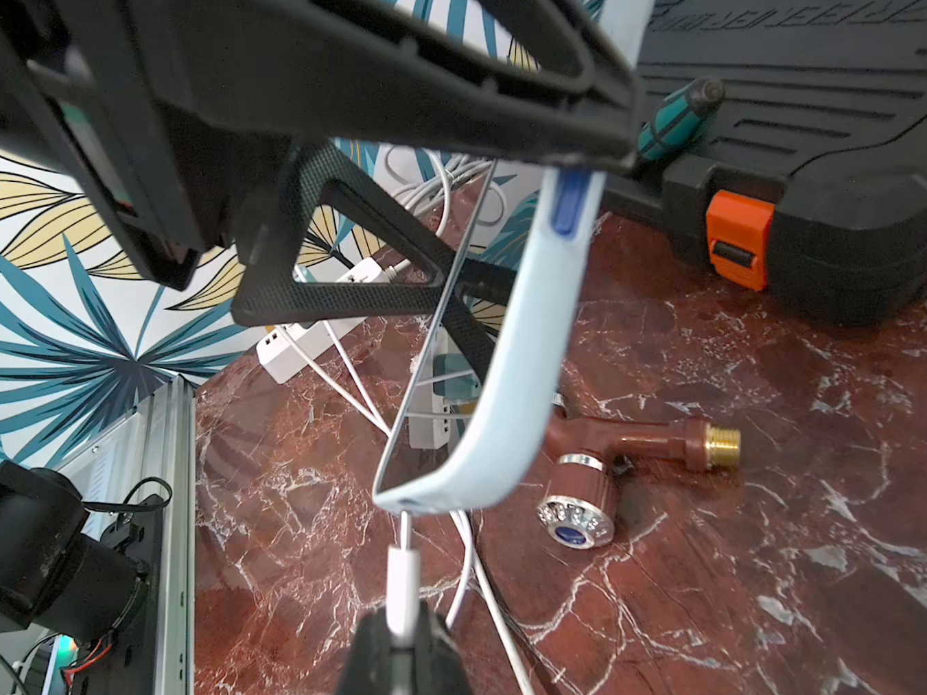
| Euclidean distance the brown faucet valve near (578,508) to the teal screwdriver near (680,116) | 9 in |
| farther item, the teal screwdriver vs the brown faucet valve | The teal screwdriver |
